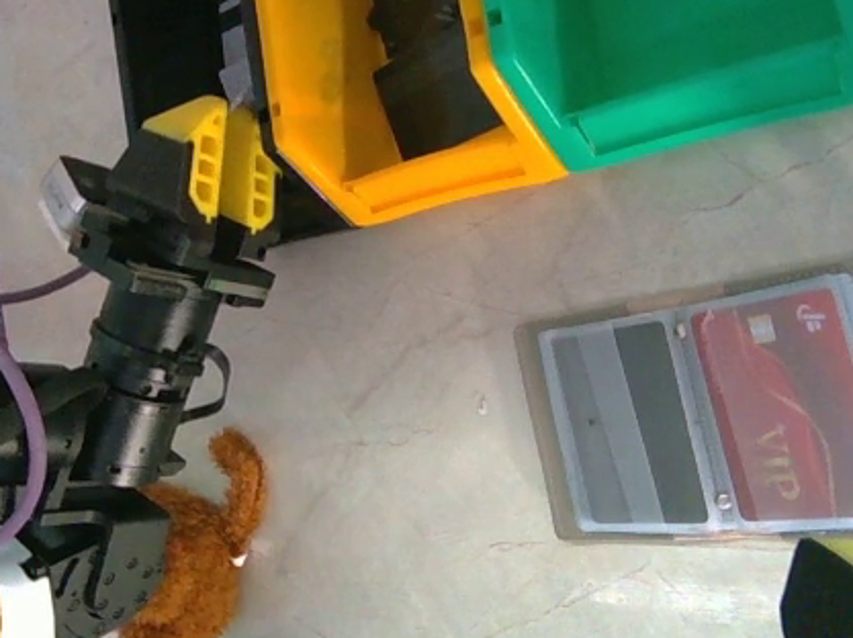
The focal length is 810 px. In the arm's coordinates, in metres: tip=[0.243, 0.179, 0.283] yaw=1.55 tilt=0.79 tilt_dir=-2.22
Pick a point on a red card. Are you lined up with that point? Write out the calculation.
Red card: at (796, 414)
Going straight down, the gripper lands at: (841, 356)
Offset right in the picture ~ -0.015 m
Offset up in the picture ~ -0.023 m
Picture right, in the arm's axes = (cos(yaw), sin(yaw)) = (cos(1.55), sin(1.55)) = (0.021, 1.000)
Picture up, in the arm's axes = (-sin(yaw), cos(yaw)) = (-1.000, 0.021)
Move = offset right * picture right + offset up * picture up = -0.015 * (0.021, 1.000) + (-0.023) * (-1.000, 0.021) = (0.023, -0.015) m
New position = tip + move = (0.243, 0.179) + (0.023, -0.015) = (0.266, 0.164) m
Distance to move = sqrt(0.023**2 + (-0.015)**2) = 0.027 m
Lined up (within 0.02 m)? 0.027 >= 0.02, so no
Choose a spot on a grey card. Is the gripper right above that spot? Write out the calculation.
Grey card: at (629, 428)
Going straight down, the gripper lands at: (841, 356)
Offset right in the picture ~ -0.081 m
Offset up in the picture ~ -0.036 m
Picture right, in the arm's axes = (cos(yaw), sin(yaw)) = (cos(1.55), sin(1.55)) = (0.021, 1.000)
Picture up, in the arm's axes = (-sin(yaw), cos(yaw)) = (-1.000, 0.021)
Move = offset right * picture right + offset up * picture up = -0.081 * (0.021, 1.000) + (-0.036) * (-1.000, 0.021) = (0.034, -0.082) m
New position = tip + move = (0.243, 0.179) + (0.034, -0.082) = (0.277, 0.097) m
Distance to move = sqrt(0.034**2 + (-0.082)**2) = 0.089 m
Lined up (within 0.02 m)? 0.089 >= 0.02, so no
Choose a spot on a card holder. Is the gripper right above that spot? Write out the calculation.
Card holder: at (686, 403)
Going straight down, the gripper lands at: (841, 356)
Offset right in the picture ~ -0.057 m
Offset up in the picture ~ -0.023 m
Picture right, in the arm's axes = (cos(yaw), sin(yaw)) = (cos(1.55), sin(1.55)) = (0.021, 1.000)
Picture up, in the arm's axes = (-sin(yaw), cos(yaw)) = (-1.000, 0.021)
Move = offset right * picture right + offset up * picture up = -0.057 * (0.021, 1.000) + (-0.023) * (-1.000, 0.021) = (0.022, -0.057) m
New position = tip + move = (0.243, 0.179) + (0.022, -0.057) = (0.265, 0.122) m
Distance to move = sqrt(0.022**2 + (-0.057)**2) = 0.061 m
Lined up (within 0.02 m)? 0.061 >= 0.02, so no
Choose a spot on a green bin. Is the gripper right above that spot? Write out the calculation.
Green bin: at (653, 97)
Going straight down, the gripper lands at: (841, 356)
Offset right in the picture ~ -0.055 m
Offset up in the picture ~ 0.098 m
Picture right, in the arm's axes = (cos(yaw), sin(yaw)) = (cos(1.55), sin(1.55)) = (0.021, 1.000)
Picture up, in the arm's axes = (-sin(yaw), cos(yaw)) = (-1.000, 0.021)
Move = offset right * picture right + offset up * picture up = -0.055 * (0.021, 1.000) + 0.098 * (-1.000, 0.021) = (-0.099, -0.053) m
New position = tip + move = (0.243, 0.179) + (-0.099, -0.053) = (0.144, 0.126) m
Distance to move = sqrt((-0.099)**2 + (-0.053)**2) = 0.112 m
Lined up (within 0.02 m)? 0.112 >= 0.02, so no
